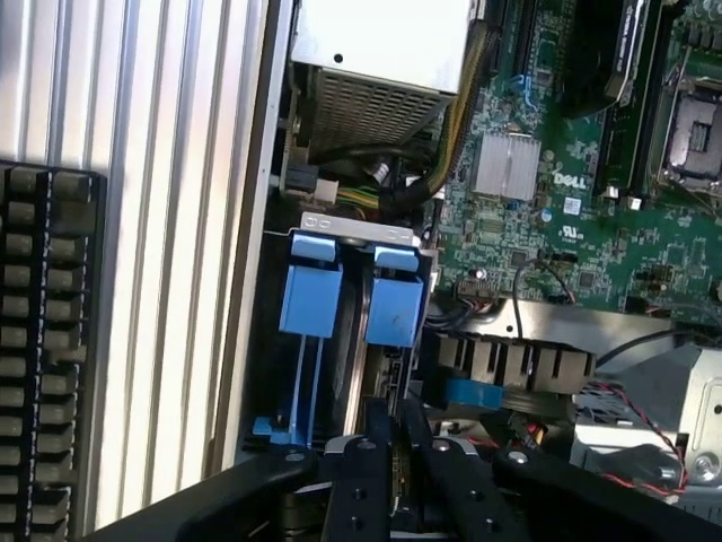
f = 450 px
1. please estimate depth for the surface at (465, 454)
103 mm
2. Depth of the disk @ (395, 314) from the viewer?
179 mm
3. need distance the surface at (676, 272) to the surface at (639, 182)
81 mm
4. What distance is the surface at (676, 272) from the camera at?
351 mm
